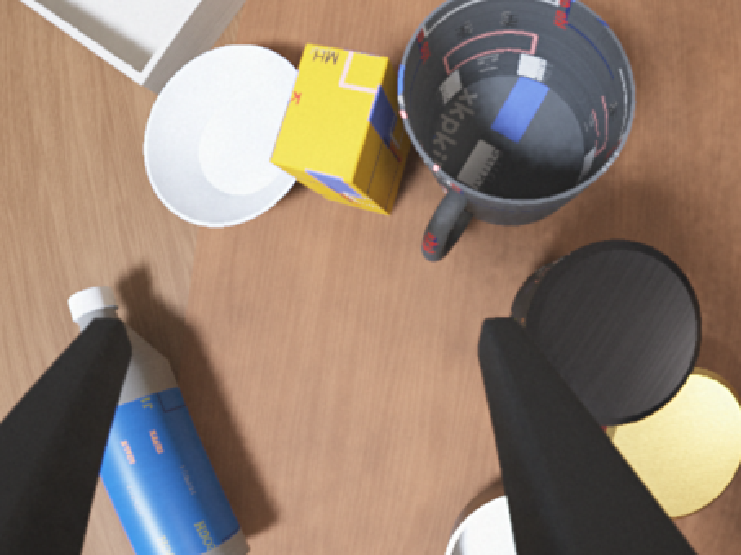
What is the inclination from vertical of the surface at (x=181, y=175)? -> ~38°
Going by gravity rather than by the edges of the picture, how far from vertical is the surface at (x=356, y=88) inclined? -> ~90°
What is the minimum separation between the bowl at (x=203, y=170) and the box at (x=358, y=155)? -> ~8 mm
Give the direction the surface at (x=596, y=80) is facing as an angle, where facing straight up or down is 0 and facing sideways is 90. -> ~88°
